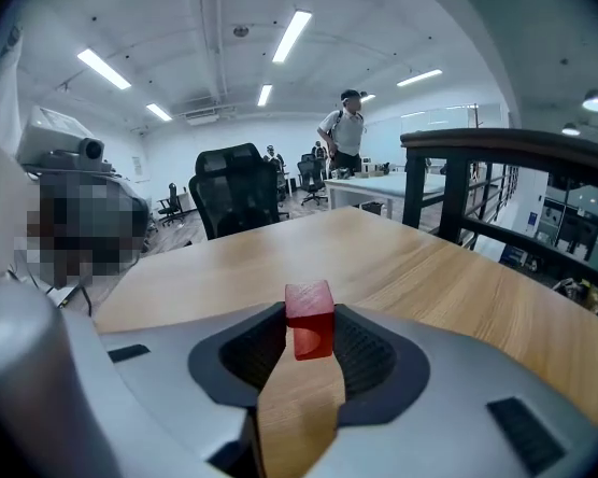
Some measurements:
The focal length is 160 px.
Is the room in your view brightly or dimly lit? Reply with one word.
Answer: Brightly
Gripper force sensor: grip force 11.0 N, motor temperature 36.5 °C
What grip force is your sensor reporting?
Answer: The grip force is 11.0 N.
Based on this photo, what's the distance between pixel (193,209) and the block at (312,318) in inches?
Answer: Around 232.1 in.
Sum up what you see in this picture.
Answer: A gripper holds a small red block over a wooden table in an office-like room with chairs and people in the background.
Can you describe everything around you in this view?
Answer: My gripper is holding a red block above a light wooden table. Beyond it is a bright, white-walled office with black office chairs, desks and a dark railing on the right. A person in a cap and light shirt stands in the background, with others farther back, and part of the left side is pixelated.
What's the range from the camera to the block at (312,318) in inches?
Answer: Around 4.2 in.
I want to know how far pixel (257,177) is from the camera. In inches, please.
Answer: Around 35.1 in.
